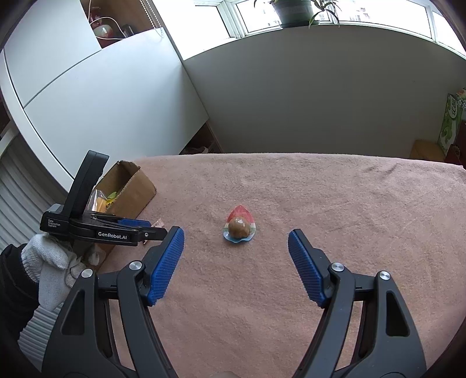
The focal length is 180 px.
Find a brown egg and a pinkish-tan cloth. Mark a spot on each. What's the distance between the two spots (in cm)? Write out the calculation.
Brown egg: at (238, 226), depth ~ 20.0 cm
Pinkish-tan cloth: at (235, 309), depth ~ 15.0 cm
Gap in the image plane ~ 7.9 cm
Depth gap = 20.0 - 15.0 = 5.0 cm
Distance = sqrt(gap in the image plane**2 + depth gap**2) = sqrt(7.9**2 + 5.0**2) = 9.3 cm
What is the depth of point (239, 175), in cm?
28.0
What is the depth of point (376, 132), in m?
0.516
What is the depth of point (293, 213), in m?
0.203
